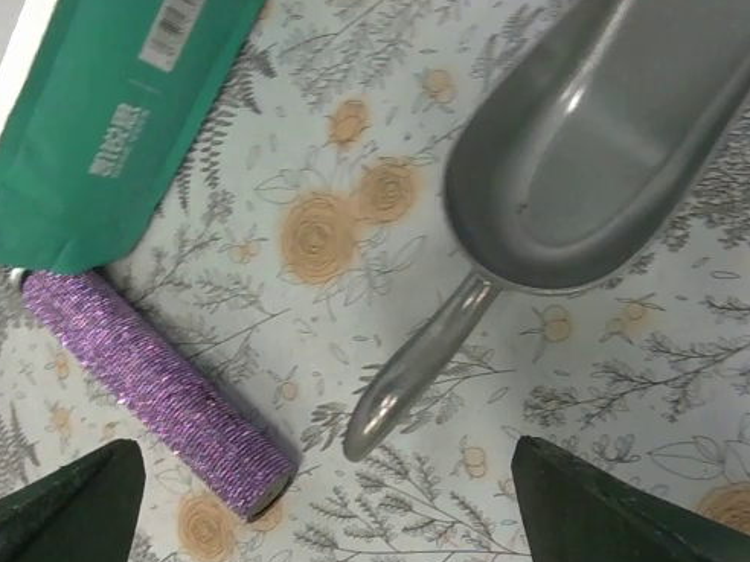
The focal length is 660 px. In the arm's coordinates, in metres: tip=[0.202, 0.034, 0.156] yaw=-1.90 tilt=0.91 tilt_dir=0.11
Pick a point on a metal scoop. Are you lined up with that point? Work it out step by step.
Metal scoop: at (592, 136)
Going straight down, the gripper lands at: (505, 386)
Gap right in the image ≈ 0.037 m
Gap up in the image ≈ 0.097 m
Image right, in the arm's axes = (cos(yaw), sin(yaw)) = (cos(-1.90), sin(-1.90)) = (-0.323, -0.946)
Image up, in the arm's axes = (-sin(yaw), cos(yaw)) = (0.946, -0.323)
Move = gap right × image right + gap up × image up = 0.037 × (-0.323, -0.946) + 0.097 × (0.946, -0.323) = (0.080, -0.066) m
Target = tip + move = (0.202, 0.034) + (0.080, -0.066) = (0.282, -0.032) m
Length of the move = √(0.080² + (-0.066)²) = 0.104 m
Lined up (within 0.02 m)? 0.104 ≥ 0.02, so no
